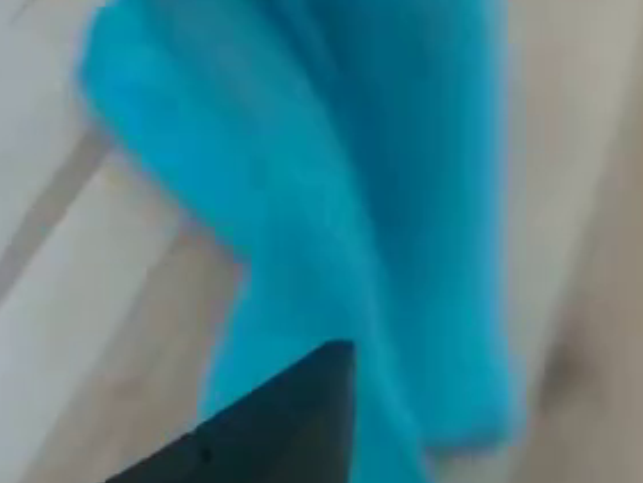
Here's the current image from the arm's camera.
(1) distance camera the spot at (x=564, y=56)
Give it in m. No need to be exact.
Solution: 0.27m
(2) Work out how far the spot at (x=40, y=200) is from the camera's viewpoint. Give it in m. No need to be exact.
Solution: 0.28m
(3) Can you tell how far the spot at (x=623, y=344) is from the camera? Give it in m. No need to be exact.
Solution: 0.21m
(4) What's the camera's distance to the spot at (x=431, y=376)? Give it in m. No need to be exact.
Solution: 0.20m
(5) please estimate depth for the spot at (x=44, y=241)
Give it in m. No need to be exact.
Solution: 0.27m
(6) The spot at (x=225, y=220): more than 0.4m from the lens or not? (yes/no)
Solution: no
